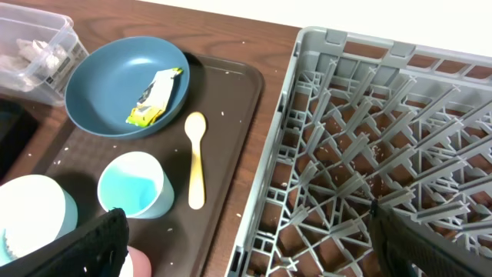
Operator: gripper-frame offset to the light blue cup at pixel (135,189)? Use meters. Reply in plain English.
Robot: The fingertips will meet the light blue cup at pixel (135,189) after a gripper-frame move of 0.144 m to the left, 0.128 m down and 0.197 m forward.
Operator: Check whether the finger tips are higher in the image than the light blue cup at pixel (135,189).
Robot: No.
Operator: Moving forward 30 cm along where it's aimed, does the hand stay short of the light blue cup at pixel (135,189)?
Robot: No
